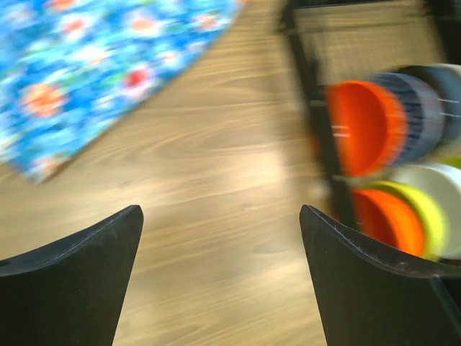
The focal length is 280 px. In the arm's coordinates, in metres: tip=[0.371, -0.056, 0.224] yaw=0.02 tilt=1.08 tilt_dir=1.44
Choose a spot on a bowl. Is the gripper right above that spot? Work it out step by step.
Bowl: pixel (367, 113)
Going straight down, the gripper lands at: (183, 221)
Error right in the picture ≈ 0.196 m
Error up in the picture ≈ 0.120 m
Picture right, in the arm's axes = (cos(yaw), sin(yaw)) = (cos(0.02), sin(0.02)) = (1.000, 0.020)
Picture up, in the arm's axes = (-sin(yaw), cos(yaw)) = (-0.020, 1.000)
Move = error right × picture right + error up × picture up = 0.196 × (1.000, 0.020) + 0.120 × (-0.020, 1.000) = (0.194, 0.124) m
Goal = tip + move = (0.371, -0.056) + (0.194, 0.124) = (0.565, 0.068) m
Distance to move = √(0.194² + 0.124²) = 0.230 m
Lined up (within 0.02 m)? 0.230 ≥ 0.02, so no
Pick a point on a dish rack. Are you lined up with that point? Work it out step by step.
Dish rack: pixel (341, 40)
Going straight down, the gripper lands at: (183, 221)
Error right in the picture ≈ 0.235 m
Error up in the picture ≈ 0.278 m
Picture right, in the arm's axes = (cos(yaw), sin(yaw)) = (cos(0.02), sin(0.02)) = (1.000, 0.020)
Picture up, in the arm's axes = (-sin(yaw), cos(yaw)) = (-0.020, 1.000)
Move = error right × picture right + error up × picture up = 0.235 × (1.000, 0.020) + 0.278 × (-0.020, 1.000) = (0.229, 0.283) m
Goal = tip + move = (0.371, -0.056) + (0.229, 0.283) = (0.600, 0.227) m
Distance to move = √(0.229² + 0.283²) = 0.364 m
Lined up (within 0.02 m)? 0.364 ≥ 0.02, so no
